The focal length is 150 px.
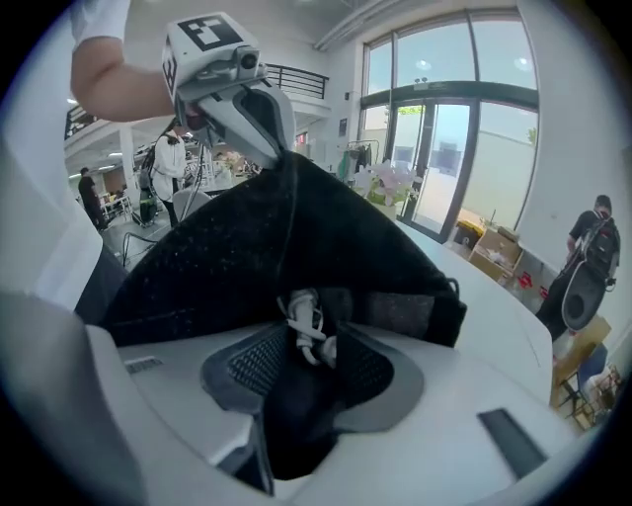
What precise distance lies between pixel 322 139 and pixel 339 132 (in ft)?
2.694

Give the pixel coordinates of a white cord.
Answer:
(308, 325)

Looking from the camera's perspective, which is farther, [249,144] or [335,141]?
[335,141]

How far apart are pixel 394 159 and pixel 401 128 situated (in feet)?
2.118

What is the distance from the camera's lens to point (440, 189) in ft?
6.374

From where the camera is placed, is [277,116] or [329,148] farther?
[329,148]

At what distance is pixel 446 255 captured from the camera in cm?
33.0

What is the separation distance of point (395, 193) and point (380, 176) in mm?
56

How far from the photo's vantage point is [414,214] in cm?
249.3

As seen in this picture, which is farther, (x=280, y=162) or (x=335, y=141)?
(x=335, y=141)

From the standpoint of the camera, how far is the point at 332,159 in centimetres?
374.9

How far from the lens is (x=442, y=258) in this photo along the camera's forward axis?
0.317 meters

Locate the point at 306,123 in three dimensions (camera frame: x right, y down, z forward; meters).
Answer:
(-0.260, -4.316, 4.234)

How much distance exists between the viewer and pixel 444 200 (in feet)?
6.339

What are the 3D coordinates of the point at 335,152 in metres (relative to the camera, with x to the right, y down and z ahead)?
(0.566, -2.568, 3.580)

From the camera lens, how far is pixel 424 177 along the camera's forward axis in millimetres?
2136

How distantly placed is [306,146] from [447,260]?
5.006 m

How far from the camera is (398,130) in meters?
2.269
